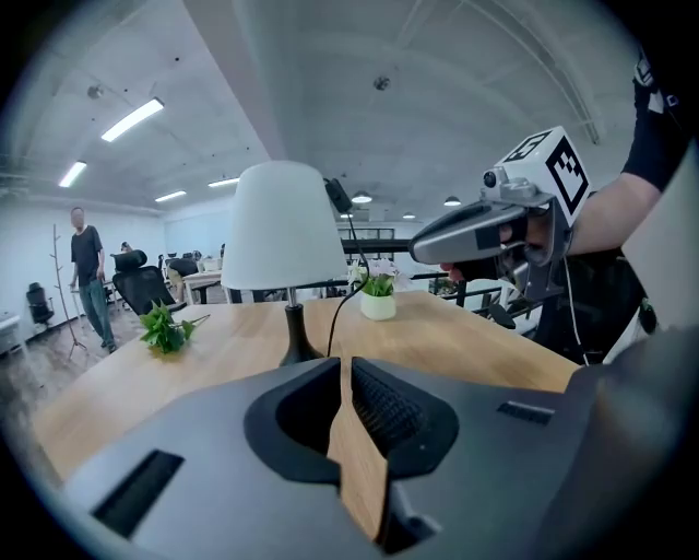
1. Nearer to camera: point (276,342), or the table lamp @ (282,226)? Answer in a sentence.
Between point (276,342) and the table lamp @ (282,226), the one closer to the camera is the table lamp @ (282,226).
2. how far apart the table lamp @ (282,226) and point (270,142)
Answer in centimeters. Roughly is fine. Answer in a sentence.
Taking depth into account, the table lamp @ (282,226) and point (270,142) are 208 cm apart.
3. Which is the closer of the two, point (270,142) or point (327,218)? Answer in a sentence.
Between point (327,218) and point (270,142), the nearer to the camera turns out to be point (327,218).
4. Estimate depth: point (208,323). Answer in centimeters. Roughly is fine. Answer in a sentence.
The camera's distance to point (208,323) comes out to 51 cm.
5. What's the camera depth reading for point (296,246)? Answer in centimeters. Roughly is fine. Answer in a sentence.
The depth of point (296,246) is 20 cm.
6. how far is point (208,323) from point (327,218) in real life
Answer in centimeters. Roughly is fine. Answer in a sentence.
Measured in 3D, the distance from point (327,218) to point (208,323) is 63 cm.
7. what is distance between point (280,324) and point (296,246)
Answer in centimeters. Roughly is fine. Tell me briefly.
Straight-line distance, point (280,324) to point (296,246): 42 cm.
